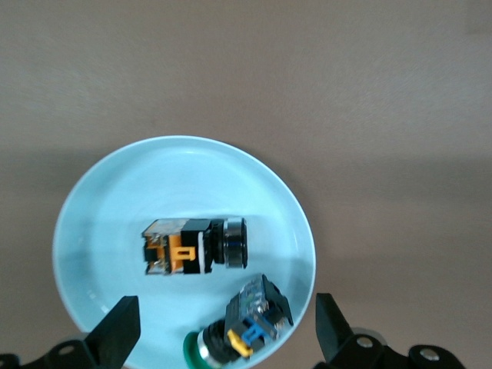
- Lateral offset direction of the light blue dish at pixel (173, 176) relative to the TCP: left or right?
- Left, judging by the image.
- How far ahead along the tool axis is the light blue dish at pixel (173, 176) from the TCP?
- It's 55 millimeters.
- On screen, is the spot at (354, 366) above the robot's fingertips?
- No.
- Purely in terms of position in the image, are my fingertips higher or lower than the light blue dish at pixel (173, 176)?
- In the image, the fingertips appear lower than the light blue dish at pixel (173, 176).
